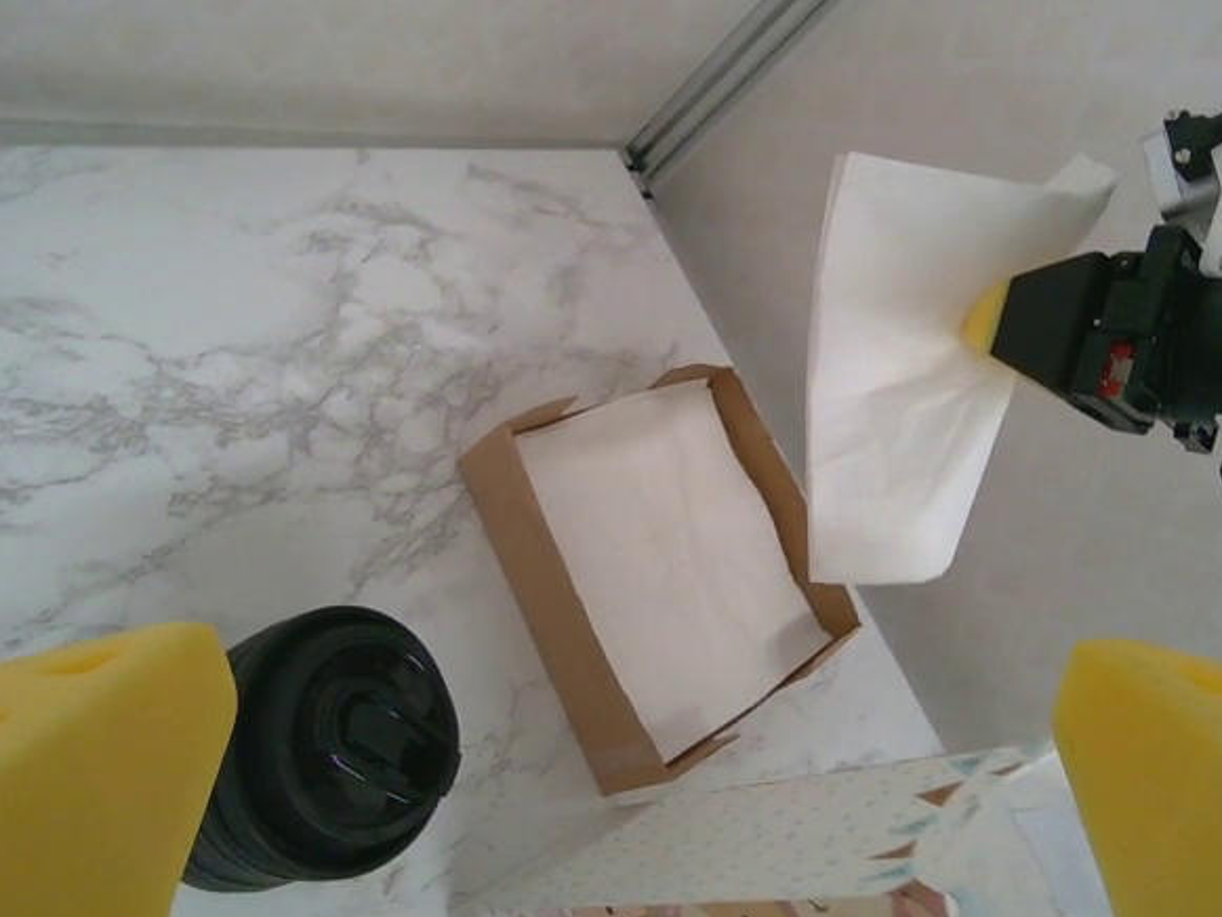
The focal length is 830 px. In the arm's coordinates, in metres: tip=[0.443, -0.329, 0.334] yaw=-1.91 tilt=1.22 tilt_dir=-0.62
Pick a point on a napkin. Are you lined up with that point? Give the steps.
Napkin: pixel (892, 400)
Going straight down, the gripper lands at: (121, 877)
Offset right in the picture ~ 0.221 m
Offset up in the picture ~ 0.197 m
Picture right, in the arm's axes = (cos(yaw), sin(yaw)) = (cos(-1.91), sin(-1.91)) = (-0.333, -0.943)
Picture up, in the arm's axes = (-sin(yaw), cos(yaw)) = (0.943, -0.333)
Move = offset right * picture right + offset up * picture up = 0.221 * (-0.333, -0.943) + 0.197 * (0.943, -0.333) = (0.112, -0.274) m
New position = tip + move = (0.443, -0.329) + (0.112, -0.274) = (0.555, -0.603) m
Length of the move = sqrt(0.112**2 + (-0.274)**2) = 0.296 m
Lined up (within 0.02 m)? 0.296 >= 0.02, so no
